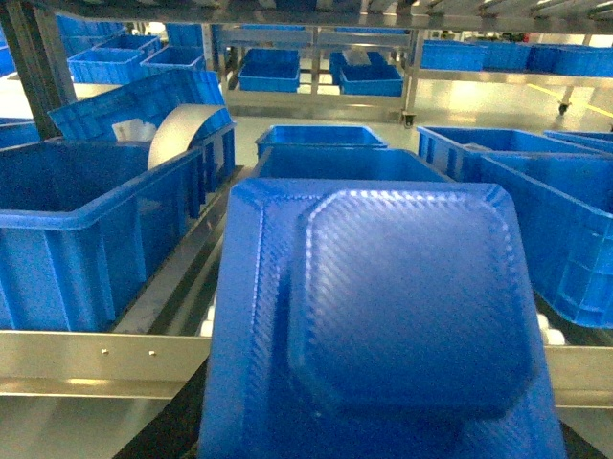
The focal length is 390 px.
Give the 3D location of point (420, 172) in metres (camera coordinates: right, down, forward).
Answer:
(0.203, -0.128, 0.738)

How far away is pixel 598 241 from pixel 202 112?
731 millimetres

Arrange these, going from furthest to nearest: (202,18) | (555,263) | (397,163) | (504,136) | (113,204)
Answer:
(504,136)
(202,18)
(397,163)
(555,263)
(113,204)

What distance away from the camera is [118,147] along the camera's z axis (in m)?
0.815

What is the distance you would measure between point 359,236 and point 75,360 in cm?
51.1

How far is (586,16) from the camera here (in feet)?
3.498

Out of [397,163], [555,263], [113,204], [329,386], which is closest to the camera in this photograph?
[329,386]

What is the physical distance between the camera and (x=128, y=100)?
84.0cm

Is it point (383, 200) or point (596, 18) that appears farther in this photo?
point (596, 18)

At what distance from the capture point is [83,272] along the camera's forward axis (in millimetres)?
428

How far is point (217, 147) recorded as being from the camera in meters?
1.063

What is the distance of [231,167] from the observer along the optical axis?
4.021 ft

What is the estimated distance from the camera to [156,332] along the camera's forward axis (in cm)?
48.1

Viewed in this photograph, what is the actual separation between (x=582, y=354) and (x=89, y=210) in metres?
0.591

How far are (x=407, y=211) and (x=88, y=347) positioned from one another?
491 mm

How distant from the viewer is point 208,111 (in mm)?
815

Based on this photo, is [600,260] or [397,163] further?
[397,163]

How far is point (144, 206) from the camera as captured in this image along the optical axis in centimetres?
55.8

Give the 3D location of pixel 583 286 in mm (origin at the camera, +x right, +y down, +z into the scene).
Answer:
(359, 63, 512)

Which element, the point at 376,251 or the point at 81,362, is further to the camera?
the point at 81,362

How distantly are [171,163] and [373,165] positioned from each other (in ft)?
1.442

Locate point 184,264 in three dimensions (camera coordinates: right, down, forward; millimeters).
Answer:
(-208, 41, 617)

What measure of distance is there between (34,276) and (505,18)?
1.245 meters
